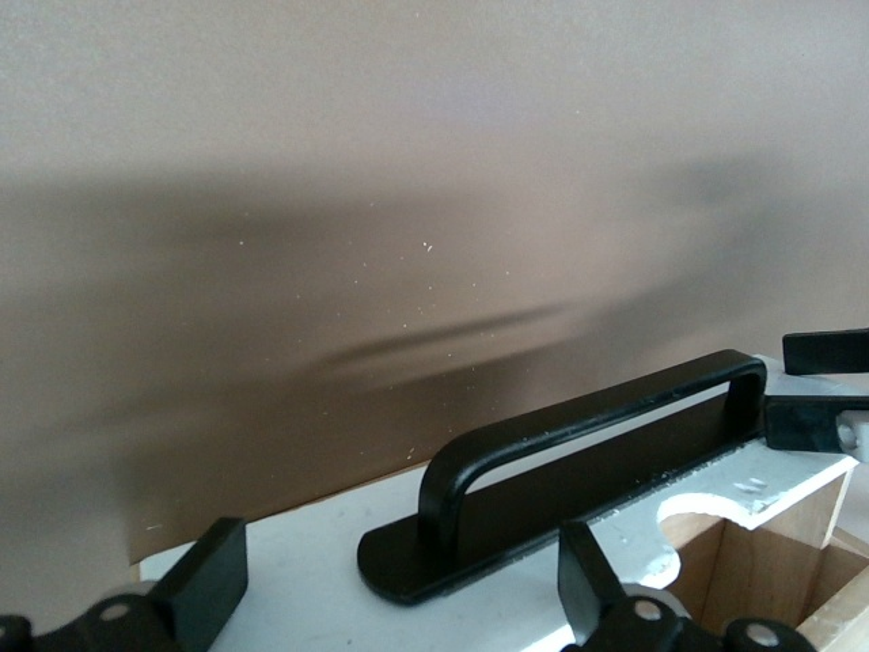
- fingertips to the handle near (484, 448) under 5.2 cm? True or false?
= true
